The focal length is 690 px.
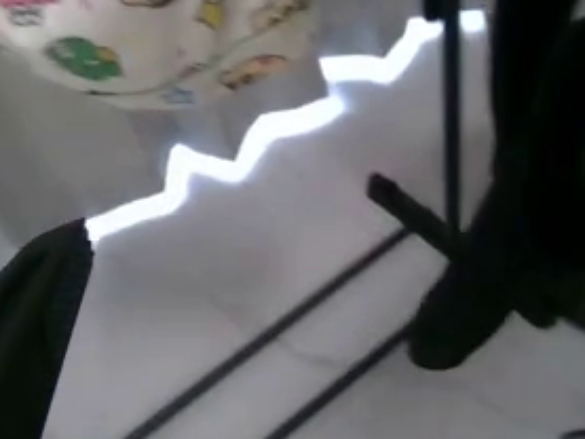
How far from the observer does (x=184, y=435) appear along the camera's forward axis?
950 mm

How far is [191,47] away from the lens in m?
0.50

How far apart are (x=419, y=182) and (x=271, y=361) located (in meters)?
0.43

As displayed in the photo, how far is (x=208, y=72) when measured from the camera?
1.717ft

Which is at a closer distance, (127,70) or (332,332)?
(127,70)

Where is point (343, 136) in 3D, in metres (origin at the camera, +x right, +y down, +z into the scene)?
(0.096, -0.155, 1.308)

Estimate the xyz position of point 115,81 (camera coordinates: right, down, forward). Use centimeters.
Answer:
(-12.9, -10.0, 50.6)

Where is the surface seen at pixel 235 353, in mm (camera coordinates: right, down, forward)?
(-86, 204, 1028)

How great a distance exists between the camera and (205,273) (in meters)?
1.13

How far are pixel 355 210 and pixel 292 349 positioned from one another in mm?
288

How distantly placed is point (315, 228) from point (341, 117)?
27.9cm

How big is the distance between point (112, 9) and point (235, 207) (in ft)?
2.48

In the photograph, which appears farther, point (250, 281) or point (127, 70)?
point (250, 281)

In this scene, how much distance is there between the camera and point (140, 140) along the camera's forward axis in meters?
1.25

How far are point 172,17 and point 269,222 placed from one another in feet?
2.37

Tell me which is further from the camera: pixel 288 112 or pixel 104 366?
pixel 288 112

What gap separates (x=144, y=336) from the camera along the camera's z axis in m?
1.06

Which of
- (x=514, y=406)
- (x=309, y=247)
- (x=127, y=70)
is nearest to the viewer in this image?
(x=127, y=70)

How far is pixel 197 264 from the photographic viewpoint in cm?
114.0

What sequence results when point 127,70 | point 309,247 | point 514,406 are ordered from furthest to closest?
point 309,247 > point 514,406 > point 127,70

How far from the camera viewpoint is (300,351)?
1.02 metres

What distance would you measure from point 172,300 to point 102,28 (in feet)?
2.22

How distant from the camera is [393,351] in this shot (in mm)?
1003
